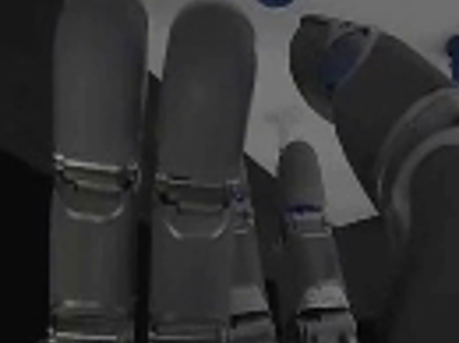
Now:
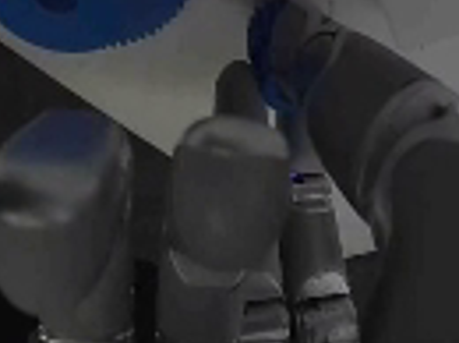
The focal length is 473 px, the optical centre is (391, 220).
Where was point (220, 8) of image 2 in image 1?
out of view
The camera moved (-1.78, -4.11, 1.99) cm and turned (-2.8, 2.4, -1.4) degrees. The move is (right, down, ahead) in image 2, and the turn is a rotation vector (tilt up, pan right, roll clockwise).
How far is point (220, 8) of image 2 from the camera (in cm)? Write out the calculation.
Match in image 1: out of view, so can't triangulate
Depth by eye ~ 12.8 cm
